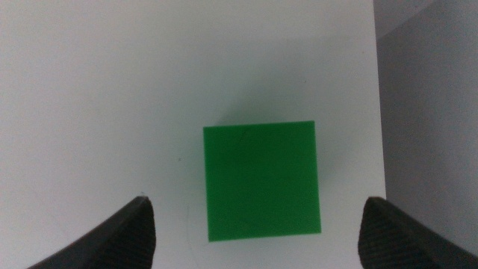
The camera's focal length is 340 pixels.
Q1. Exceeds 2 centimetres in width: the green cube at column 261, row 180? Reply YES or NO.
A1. YES

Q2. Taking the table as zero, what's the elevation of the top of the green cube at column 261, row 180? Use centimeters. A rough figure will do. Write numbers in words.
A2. six centimetres

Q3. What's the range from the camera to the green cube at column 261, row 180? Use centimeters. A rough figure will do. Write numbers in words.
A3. fourteen centimetres

